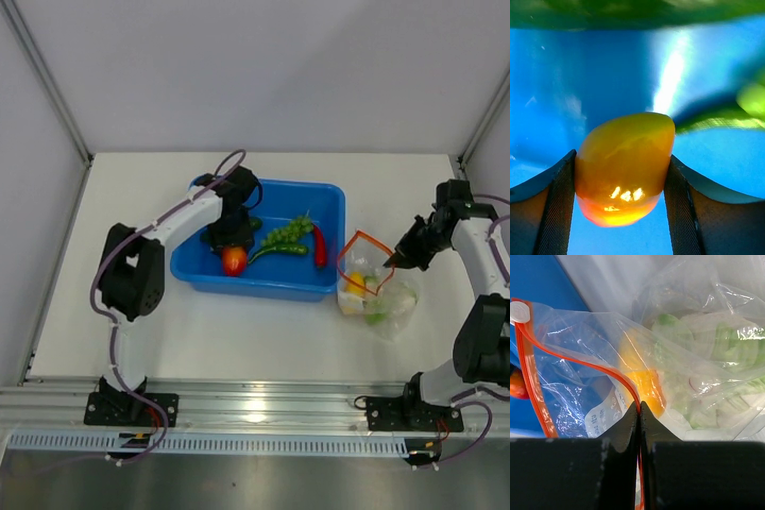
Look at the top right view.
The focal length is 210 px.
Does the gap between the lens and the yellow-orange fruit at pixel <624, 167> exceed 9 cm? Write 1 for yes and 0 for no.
1

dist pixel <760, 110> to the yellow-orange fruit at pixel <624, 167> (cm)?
Roughly 10.5 cm

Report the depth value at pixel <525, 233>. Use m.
Roughly 0.061 m

